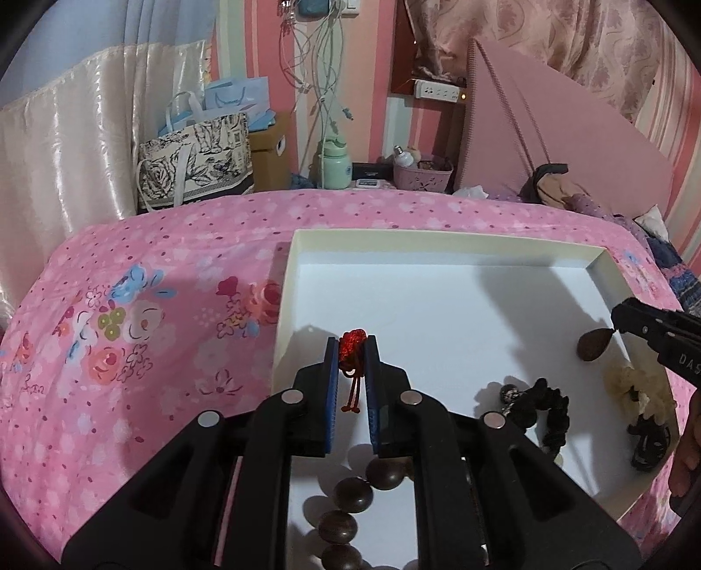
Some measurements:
<question>Need the farther of point [461, 133] and point [274, 298] from the camera.</question>
<answer>Comparing how far point [461, 133] and point [274, 298] are from the camera, the farther is point [461, 133].</answer>
<question>Need the farther of point [469, 213] and point [568, 174] from the camera.</question>
<answer>Comparing how far point [469, 213] and point [568, 174] are from the camera, the farther is point [568, 174].</answer>
<question>Need the farther of point [349, 204] and point [129, 181] from the camera.</question>
<answer>Comparing how far point [349, 204] and point [129, 181] are from the camera, the farther is point [129, 181].</answer>
<question>Camera distance of point [348, 212]? [cm] No need to be exact.</question>
<answer>Point [348, 212] has a depth from the camera of 24 centimeters.</answer>
<question>What's the distance between point [348, 212] and point [129, 181]? [cm] No need to be exact.</question>
<answer>A string stretched from point [348, 212] to point [129, 181] would measure 36 centimeters.</answer>
